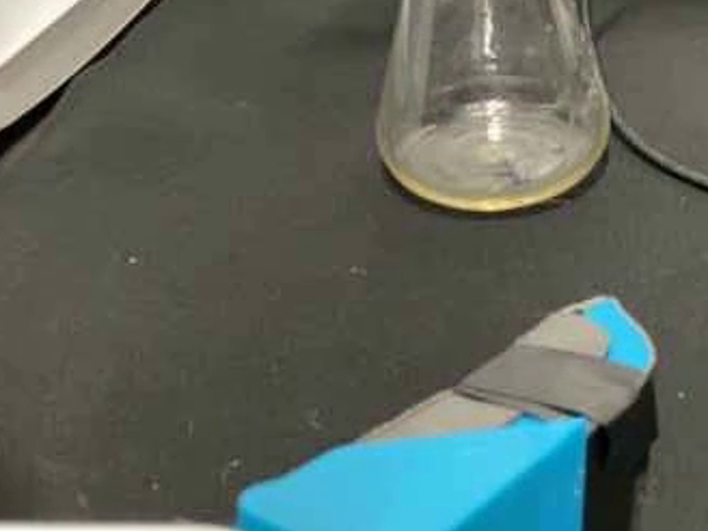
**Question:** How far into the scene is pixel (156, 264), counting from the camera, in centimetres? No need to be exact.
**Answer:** 32 cm

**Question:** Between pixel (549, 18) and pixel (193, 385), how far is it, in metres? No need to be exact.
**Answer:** 0.15 m

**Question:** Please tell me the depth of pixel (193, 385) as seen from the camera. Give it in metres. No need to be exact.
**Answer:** 0.27 m

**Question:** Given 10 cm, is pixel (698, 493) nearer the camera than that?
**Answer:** Nope

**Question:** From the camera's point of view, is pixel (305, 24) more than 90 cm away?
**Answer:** Nope

